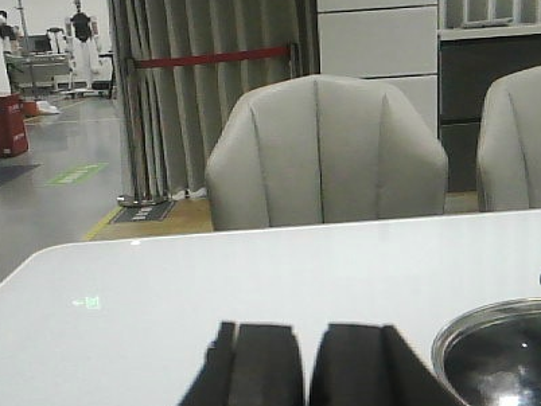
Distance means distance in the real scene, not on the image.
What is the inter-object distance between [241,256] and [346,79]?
71.8cm

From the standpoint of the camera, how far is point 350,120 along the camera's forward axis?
1393 mm

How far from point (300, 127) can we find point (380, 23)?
193.6 centimetres

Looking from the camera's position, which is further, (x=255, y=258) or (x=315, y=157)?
(x=315, y=157)

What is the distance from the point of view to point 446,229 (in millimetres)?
872

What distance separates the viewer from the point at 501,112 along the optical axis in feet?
4.304

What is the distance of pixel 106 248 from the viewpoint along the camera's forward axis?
2.954 feet

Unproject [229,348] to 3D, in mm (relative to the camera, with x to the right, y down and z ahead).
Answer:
(-6, 23, 104)

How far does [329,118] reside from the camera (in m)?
1.412

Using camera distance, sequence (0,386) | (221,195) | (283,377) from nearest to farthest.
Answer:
(283,377) < (0,386) < (221,195)

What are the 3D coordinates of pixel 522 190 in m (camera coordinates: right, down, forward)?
(0.507, -0.026, 1.301)

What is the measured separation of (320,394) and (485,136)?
4.175 feet

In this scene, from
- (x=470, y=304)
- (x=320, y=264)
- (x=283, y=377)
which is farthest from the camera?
(x=320, y=264)

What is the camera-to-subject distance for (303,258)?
2.653ft

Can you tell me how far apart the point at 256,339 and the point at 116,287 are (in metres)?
0.674

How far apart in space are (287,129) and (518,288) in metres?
0.803

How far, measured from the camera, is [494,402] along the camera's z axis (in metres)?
0.325

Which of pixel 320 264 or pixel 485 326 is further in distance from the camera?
pixel 320 264

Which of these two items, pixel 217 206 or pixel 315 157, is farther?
pixel 315 157

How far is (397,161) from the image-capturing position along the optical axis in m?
1.331

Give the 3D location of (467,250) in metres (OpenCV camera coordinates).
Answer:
(0.239, 0.058, 0.787)

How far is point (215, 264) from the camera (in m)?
0.808

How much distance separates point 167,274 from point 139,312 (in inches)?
4.01
